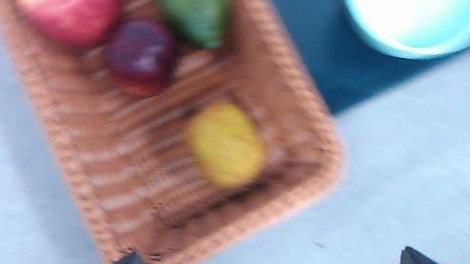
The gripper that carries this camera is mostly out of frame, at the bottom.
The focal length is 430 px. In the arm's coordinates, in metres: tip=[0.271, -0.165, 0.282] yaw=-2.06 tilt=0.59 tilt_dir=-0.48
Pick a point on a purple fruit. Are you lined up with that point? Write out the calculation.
Purple fruit: at (138, 54)
Going straight down, the gripper lands at: (277, 261)
Gap right in the picture ≈ -0.106 m
Gap up in the picture ≈ 0.159 m
Picture right, in the arm's axes = (cos(yaw), sin(yaw)) = (cos(-2.06), sin(-2.06)) = (-0.470, -0.883)
Picture up, in the arm's axes = (-sin(yaw), cos(yaw)) = (0.883, -0.470)
Move = gap right × picture right + gap up × picture up = -0.106 × (-0.470, -0.883) + 0.159 × (0.883, -0.470) = (0.190, 0.019) m
New position = tip + move = (0.271, -0.165) + (0.190, 0.019) = (0.461, -0.146) m
Distance to move = √(0.190² + 0.019²) = 0.191 m
Lined up (within 0.02 m)? 0.191 ≥ 0.02, so no
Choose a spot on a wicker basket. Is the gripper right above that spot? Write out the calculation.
Wicker basket: at (86, 177)
Going straight down, the gripper lands at: (277, 261)
Gap right in the picture ≈ -0.144 m
Gap up in the picture ≈ 0.065 m
Picture right, in the arm's axes = (cos(yaw), sin(yaw)) = (cos(-2.06), sin(-2.06)) = (-0.470, -0.883)
Picture up, in the arm's axes = (-sin(yaw), cos(yaw)) = (0.883, -0.470)
Move = gap right × picture right + gap up × picture up = -0.144 × (-0.470, -0.883) + 0.065 × (0.883, -0.470) = (0.125, 0.097) m
New position = tip + move = (0.271, -0.165) + (0.125, 0.097) = (0.396, -0.068) m
Distance to move = √(0.125² + 0.097²) = 0.158 m
Lined up (within 0.02 m)? 0.158 ≥ 0.02, so no
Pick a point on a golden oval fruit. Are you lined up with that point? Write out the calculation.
Golden oval fruit: at (225, 145)
Going straight down, the gripper lands at: (277, 261)
Gap right in the picture ≈ -0.039 m
Gap up in the picture ≈ 0.089 m
Picture right, in the arm's axes = (cos(yaw), sin(yaw)) = (cos(-2.06), sin(-2.06)) = (-0.470, -0.883)
Picture up, in the arm's axes = (-sin(yaw), cos(yaw)) = (0.883, -0.470)
Move = gap right × picture right + gap up × picture up = -0.039 × (-0.470, -0.883) + 0.089 × (0.883, -0.470) = (0.097, -0.007) m
New position = tip + move = (0.271, -0.165) + (0.097, -0.007) = (0.368, -0.172) m
Distance to move = √(0.097² + (-0.007)²) = 0.097 m
Lined up (within 0.02 m)? 0.097 ≥ 0.02, so no
